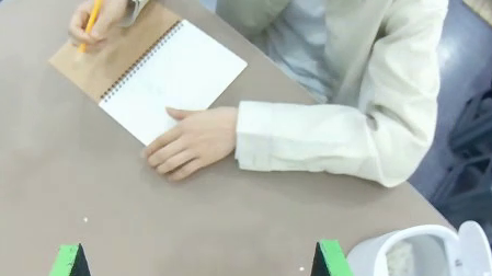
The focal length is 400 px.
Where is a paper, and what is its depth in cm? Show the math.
Position in the image: (189, 69)
Edge pixels: (127, 130), (217, 42)
Size in the image = sqrt((217 - 127)^2 + (130 - 42)^2) = 126 px
Actual size ≈ 20.7 cm
Depth = focal length * actual size / size in the image = 400 * 20.7 / 126 = 65.7 cm
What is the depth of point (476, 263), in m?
0.376
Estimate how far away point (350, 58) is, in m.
0.628
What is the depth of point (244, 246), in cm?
55.9
